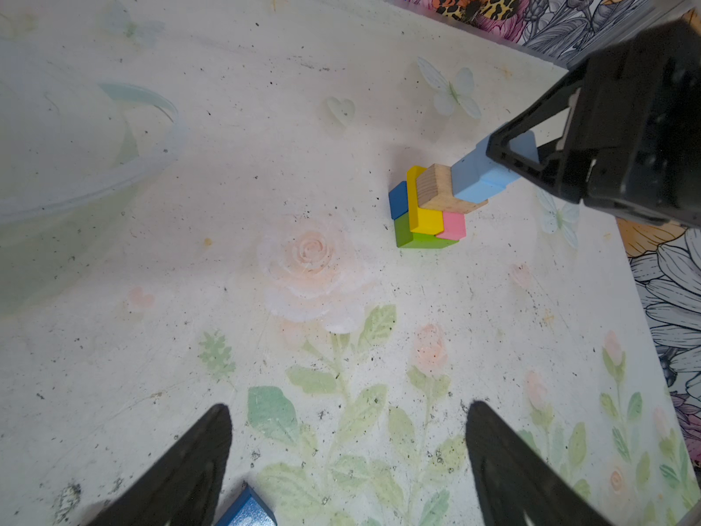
am i left of the tan block seen at x=436, y=198
Answer yes or no. Yes
am i left of the matte light blue cube seen at x=482, y=178
Answer yes or no. Yes
am i left of the pink brick seen at x=453, y=220
Answer yes or no. Yes
if the hand moves 0.3 m straight ahead, does it still fall short of the matte light blue cube seen at x=482, y=178
Answer yes or no. No
Find the depth of the tan block seen at x=436, y=198. 0.26 m
please estimate depth for the pink brick seen at x=453, y=220 0.30 m
